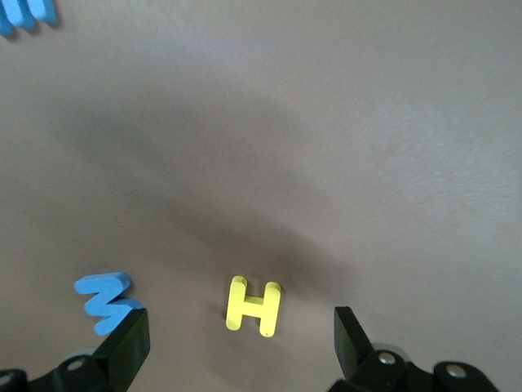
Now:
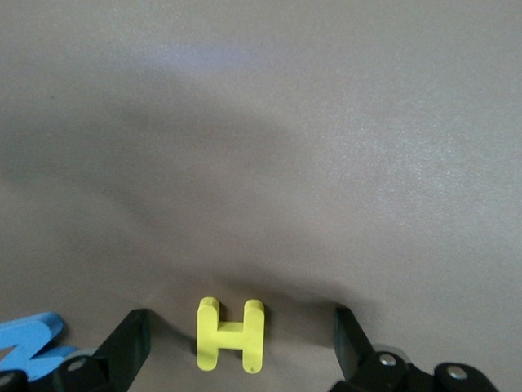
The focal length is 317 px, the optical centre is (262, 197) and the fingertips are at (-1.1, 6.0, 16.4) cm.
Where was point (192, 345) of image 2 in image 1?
[223, 309]
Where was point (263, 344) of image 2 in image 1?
[277, 316]
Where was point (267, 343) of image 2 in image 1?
[281, 313]
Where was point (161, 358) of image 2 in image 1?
[198, 316]
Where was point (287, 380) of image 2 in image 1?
[293, 345]
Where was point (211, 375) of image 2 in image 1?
[235, 333]
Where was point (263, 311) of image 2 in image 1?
[279, 291]
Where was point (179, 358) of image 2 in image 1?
[211, 318]
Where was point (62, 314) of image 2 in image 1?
[130, 275]
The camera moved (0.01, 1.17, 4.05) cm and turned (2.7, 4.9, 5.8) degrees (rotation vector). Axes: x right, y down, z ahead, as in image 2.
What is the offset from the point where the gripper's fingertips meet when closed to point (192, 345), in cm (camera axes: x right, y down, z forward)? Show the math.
Match in image 1: (223, 309)
Lens distortion: small
With the camera's turn undone = (223, 309) rotated by (-2.7, -4.9, -5.8) degrees = (207, 333)
Shift in x = 207 - 192 = 15 px
Pixels from centre = 207 - 262 = -55 px
Depth = (focal length * move right - pixels from centre * move ahead) / shift = (317 * 0.01 - (-55) * 4.05) / 15 = (3.17 - (-222.75)) / 15 = 225.92 / 15 = 15.1 cm
Right of the camera = (x - centre x) * depth / focal length = (192 - 262) * 15.1 / 317 = -3.3 cm
Down from the camera = (y - centre y) * depth / focal length = (345 - 197) * 15.1 / 317 = 7.0 cm
From the fingertips = (right, down, depth) - fingertips = (-3.3, 7.0, 15.1) - (-1.1, 6.0, 16.4) = (-2.2, 1.0, -1.3) cm
Between the fingers? maybe
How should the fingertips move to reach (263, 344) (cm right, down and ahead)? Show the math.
Match in image 1: (277, 316)
Lens distortion: small
With the camera's turn undone = (277, 316) rotated by (-2.7, -4.9, -5.8) degrees = (263, 332)
Shift in y = 332 - 344 = -12 px
Pixels from centre = 332 - 197 = 135 px
Depth = (focal length * move down - pixels from centre * move ahead) / shift = (317 * 1.17 - 135 * 4.05) / (-12) = (370.89 - 546.75) / (-12) = -175.86 / (-12) = 14.7 cm
Right of the camera = (x - centre x) * depth / focal length = (263 - 262) * 14.7 / 317 = 0.0 cm
Down from the camera = (y - centre y) * depth / focal length = (344 - 197) * 14.7 / 317 = 6.8 cm
From the fingertips = (right, down, depth) - fingertips = (0.0, 6.8, 14.7) - (-1.1, 6.0, 16.4) = (1.1, 0.8, -1.7) cm
Between the fingers? yes
